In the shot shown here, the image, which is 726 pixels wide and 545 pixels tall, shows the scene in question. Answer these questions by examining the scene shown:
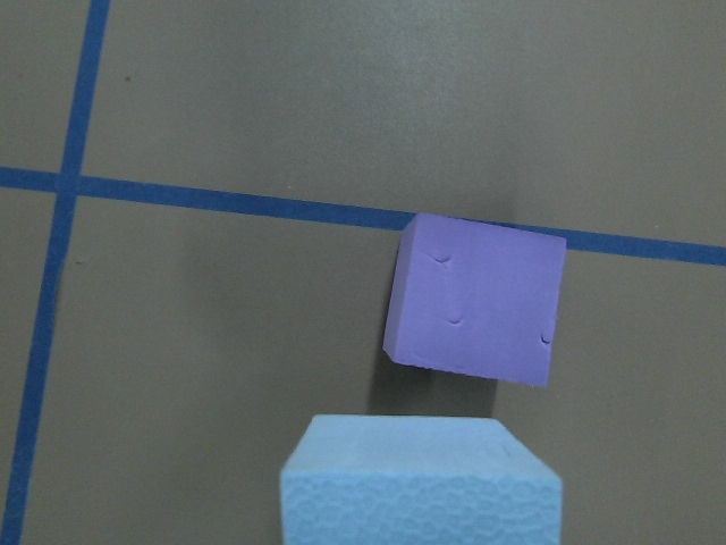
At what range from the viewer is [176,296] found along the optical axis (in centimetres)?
25.8

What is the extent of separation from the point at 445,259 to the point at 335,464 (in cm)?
10.9

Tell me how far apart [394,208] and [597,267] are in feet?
0.358

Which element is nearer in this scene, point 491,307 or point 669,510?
point 491,307

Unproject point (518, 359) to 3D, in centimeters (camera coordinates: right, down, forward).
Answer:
(6.1, 3.5, 20.4)

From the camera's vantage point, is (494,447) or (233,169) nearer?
(494,447)

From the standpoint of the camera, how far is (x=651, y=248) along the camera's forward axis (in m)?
0.271

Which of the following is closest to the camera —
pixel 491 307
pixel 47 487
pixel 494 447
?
pixel 494 447

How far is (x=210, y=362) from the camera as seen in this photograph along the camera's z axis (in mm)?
257

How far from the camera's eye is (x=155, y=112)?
0.263 m

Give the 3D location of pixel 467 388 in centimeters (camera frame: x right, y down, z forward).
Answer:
(5.2, 5.9, 26.2)

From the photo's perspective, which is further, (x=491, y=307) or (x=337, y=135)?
(x=337, y=135)

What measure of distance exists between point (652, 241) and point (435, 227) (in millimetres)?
138

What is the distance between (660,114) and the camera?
10.89 inches

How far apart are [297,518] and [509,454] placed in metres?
0.052

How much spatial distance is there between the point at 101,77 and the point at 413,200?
169 millimetres

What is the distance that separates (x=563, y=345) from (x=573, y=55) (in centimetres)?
15.3

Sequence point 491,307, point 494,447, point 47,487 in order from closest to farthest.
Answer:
point 494,447
point 491,307
point 47,487

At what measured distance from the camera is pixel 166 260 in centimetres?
25.9

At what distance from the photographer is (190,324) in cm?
25.7

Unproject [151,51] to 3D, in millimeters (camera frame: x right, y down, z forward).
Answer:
(-108, -111, 265)

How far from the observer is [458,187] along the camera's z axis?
26.9 cm

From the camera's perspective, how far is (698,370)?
268 millimetres
